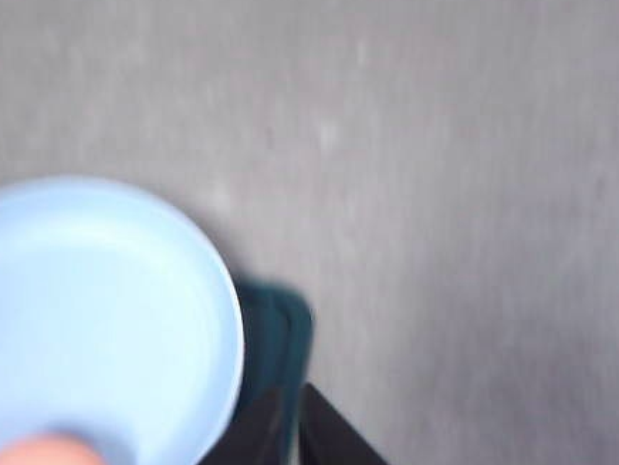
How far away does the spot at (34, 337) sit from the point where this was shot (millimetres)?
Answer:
353 mm.
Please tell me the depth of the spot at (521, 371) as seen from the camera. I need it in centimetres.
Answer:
37.5 cm.
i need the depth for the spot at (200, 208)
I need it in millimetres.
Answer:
418 mm.
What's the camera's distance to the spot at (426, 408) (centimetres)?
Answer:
35.9 cm.
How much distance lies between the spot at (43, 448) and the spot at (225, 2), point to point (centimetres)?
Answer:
37.5 cm.
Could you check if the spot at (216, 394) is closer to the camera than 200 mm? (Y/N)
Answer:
N.
